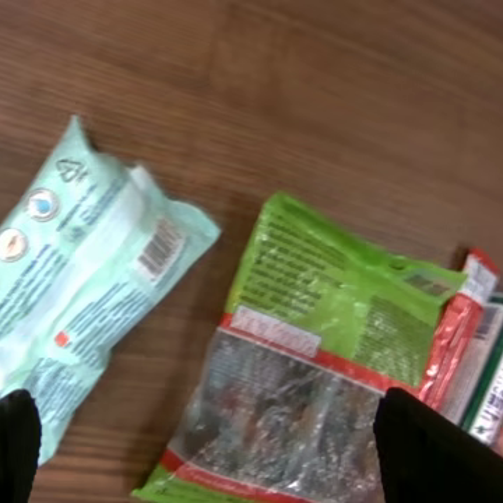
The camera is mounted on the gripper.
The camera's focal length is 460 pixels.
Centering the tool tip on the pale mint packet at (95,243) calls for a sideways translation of 0.04 meters to the left.
